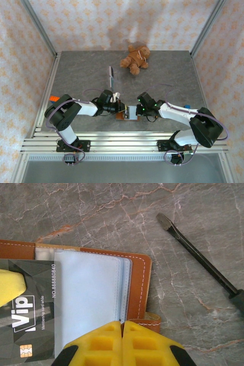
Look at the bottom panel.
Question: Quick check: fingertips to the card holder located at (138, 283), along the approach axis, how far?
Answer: 1.7 centimetres.

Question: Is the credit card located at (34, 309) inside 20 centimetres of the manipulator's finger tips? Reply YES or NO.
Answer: YES.

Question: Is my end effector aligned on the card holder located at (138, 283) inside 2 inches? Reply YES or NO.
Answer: YES.

